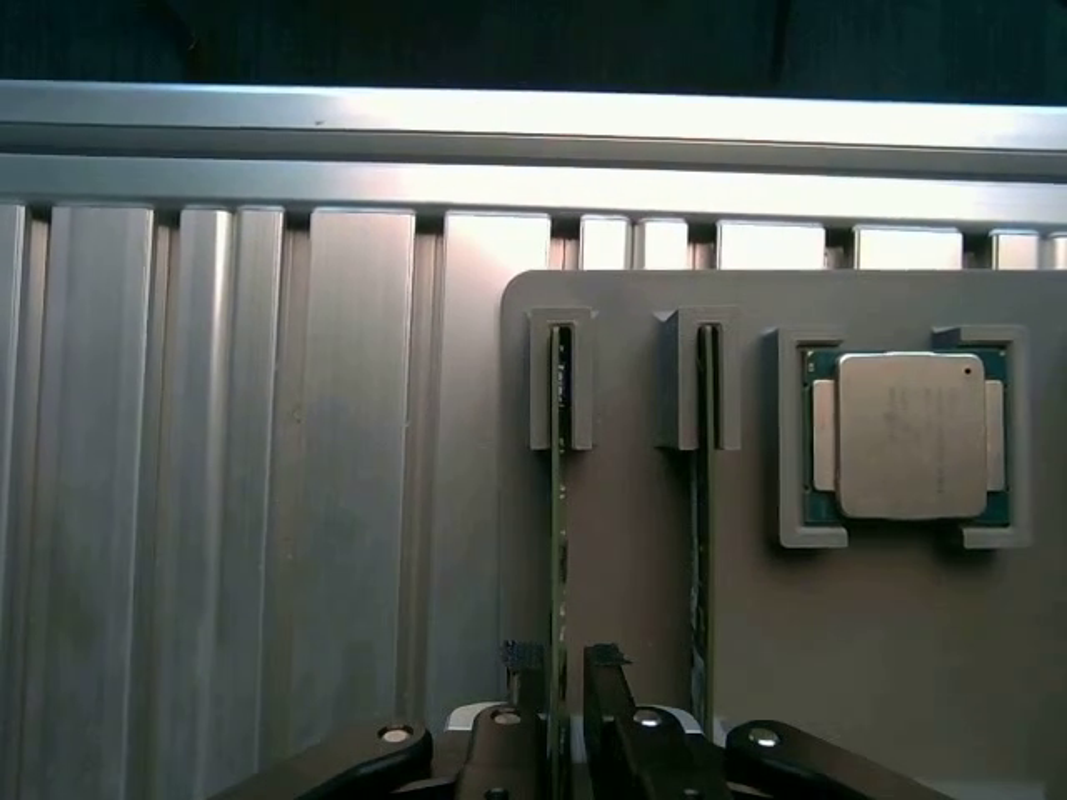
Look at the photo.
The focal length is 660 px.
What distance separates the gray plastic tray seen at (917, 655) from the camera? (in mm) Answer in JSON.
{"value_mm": 179}
